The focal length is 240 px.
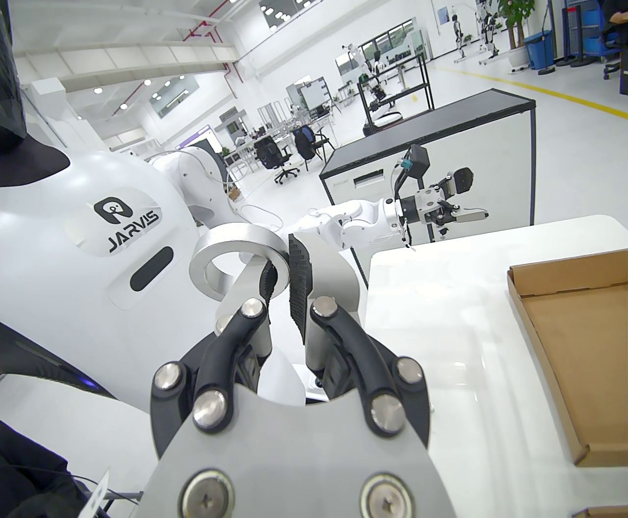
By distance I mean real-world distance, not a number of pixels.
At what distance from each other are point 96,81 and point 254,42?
3.47 metres

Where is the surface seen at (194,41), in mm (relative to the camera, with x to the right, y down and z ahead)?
(-2328, -4558, 4937)

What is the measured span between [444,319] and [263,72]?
6678mm

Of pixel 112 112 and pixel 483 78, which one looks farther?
pixel 112 112

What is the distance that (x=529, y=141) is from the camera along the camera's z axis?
70.6 centimetres

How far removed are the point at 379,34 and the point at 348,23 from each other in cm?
66.6

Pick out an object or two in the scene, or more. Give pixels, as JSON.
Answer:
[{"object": "metal ring", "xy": [231, 246]}]

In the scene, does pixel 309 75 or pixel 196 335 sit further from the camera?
pixel 309 75

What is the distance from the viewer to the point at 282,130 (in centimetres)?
469.0

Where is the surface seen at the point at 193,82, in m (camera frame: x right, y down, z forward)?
(-2.484, -3.844, 5.312)

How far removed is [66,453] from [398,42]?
7.30 metres

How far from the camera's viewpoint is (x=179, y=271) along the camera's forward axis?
1.043ft

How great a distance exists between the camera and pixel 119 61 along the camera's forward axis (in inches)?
149.41

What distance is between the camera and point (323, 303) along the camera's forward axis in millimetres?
88

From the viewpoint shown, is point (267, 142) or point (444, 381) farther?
point (267, 142)

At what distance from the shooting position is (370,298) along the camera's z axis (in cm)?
63.0

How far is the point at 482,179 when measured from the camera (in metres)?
0.84

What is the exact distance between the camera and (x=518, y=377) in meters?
0.35
